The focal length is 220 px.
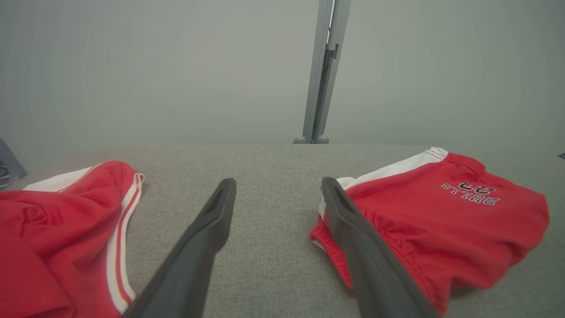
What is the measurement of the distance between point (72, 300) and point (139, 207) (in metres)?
0.121

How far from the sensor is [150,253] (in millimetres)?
196

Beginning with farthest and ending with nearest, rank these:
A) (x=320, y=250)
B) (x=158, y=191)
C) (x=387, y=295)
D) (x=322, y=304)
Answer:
(x=158, y=191) > (x=320, y=250) > (x=322, y=304) > (x=387, y=295)

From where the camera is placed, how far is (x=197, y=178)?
0.293m

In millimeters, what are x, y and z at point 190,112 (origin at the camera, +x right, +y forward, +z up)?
(-273, 630, 166)

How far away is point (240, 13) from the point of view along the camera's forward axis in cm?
49.9

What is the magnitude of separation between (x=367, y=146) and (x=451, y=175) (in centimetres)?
14.6

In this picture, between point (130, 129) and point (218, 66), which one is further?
point (130, 129)

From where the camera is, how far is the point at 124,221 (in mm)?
220

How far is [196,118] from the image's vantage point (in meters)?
0.642

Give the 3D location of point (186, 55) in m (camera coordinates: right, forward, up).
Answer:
(-0.246, 0.541, 0.289)

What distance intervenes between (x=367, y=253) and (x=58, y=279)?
19.7 cm

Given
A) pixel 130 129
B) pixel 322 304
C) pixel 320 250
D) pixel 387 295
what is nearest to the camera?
pixel 387 295

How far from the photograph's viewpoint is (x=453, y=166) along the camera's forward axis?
0.318m

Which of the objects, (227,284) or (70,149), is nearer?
(227,284)

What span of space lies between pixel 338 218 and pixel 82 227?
0.220m

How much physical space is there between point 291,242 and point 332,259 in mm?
44

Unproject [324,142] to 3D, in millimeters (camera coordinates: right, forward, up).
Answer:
(138, 731, 88)

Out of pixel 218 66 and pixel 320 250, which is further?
pixel 218 66

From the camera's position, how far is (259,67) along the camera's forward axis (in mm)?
573

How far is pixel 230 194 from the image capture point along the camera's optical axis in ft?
0.306

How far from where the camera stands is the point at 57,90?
561mm

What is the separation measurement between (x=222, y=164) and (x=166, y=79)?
1.326 feet
